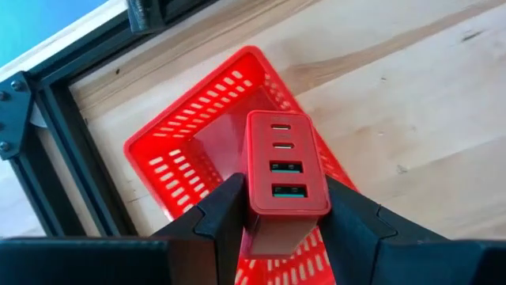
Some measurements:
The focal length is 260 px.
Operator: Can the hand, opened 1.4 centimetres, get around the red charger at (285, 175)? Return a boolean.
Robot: false
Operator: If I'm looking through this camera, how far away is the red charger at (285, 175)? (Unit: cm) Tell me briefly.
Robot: 8.8 centimetres or so.
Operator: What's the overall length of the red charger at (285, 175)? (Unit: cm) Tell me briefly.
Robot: It comes to about 6.3 centimetres.
